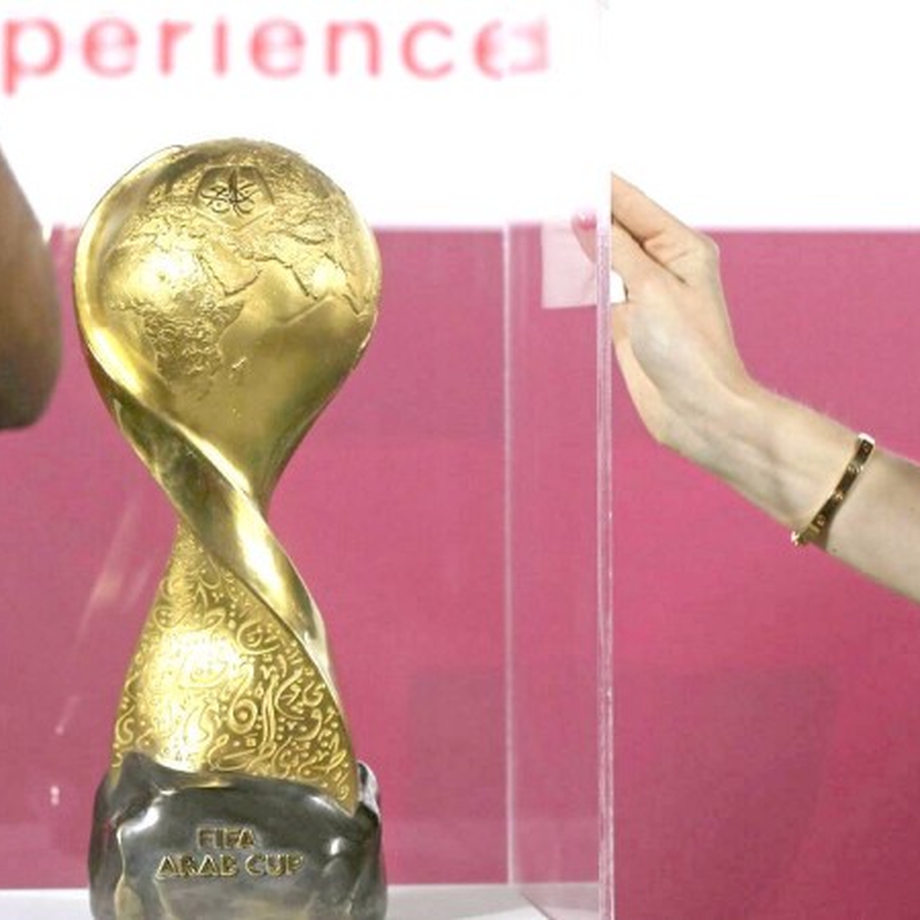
1. How long is the gold bracelet, measured along its longest visible side (meters)?
I'd say 0.06 metres.
